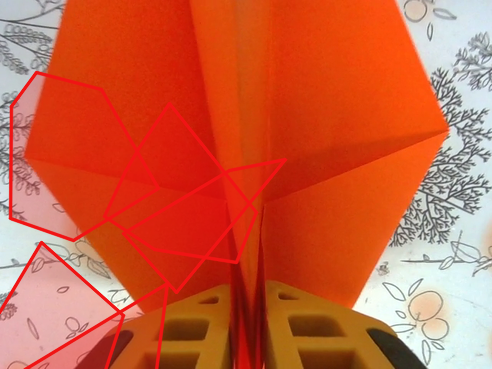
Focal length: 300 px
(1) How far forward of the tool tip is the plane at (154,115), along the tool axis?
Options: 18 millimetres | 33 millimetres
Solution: 18 millimetres
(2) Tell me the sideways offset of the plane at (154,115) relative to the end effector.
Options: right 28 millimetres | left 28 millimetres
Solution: left 28 millimetres
